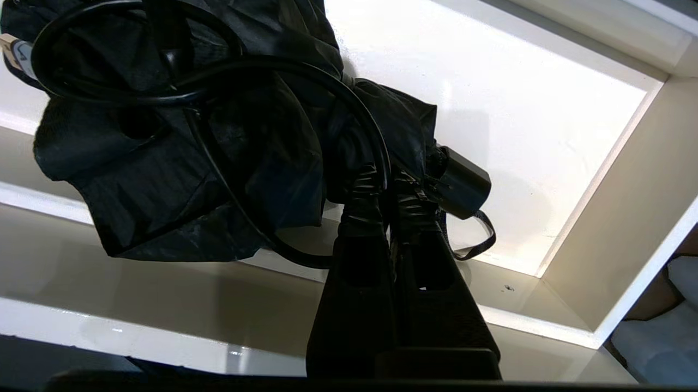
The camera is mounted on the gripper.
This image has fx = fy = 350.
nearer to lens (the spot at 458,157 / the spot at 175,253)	spot at 175,253
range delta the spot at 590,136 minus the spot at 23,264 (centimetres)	8.6
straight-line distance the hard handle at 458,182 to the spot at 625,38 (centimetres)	11.9
